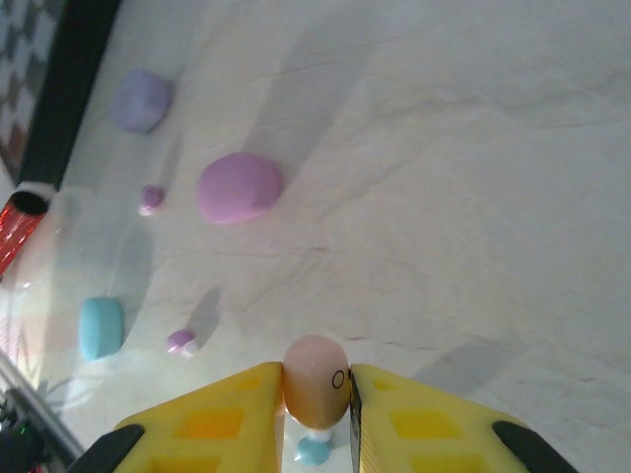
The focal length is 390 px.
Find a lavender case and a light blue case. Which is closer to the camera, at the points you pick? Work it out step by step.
Lavender case: pixel (240, 186), depth ~ 23.6 cm
Light blue case: pixel (101, 327), depth ~ 34.6 cm
Comparison: 23.6 < 34.6
Closer: lavender case
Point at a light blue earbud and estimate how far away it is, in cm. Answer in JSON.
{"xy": [313, 451], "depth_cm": 21.9}
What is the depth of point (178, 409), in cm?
6.9
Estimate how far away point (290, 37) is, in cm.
24.6
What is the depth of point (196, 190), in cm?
30.1
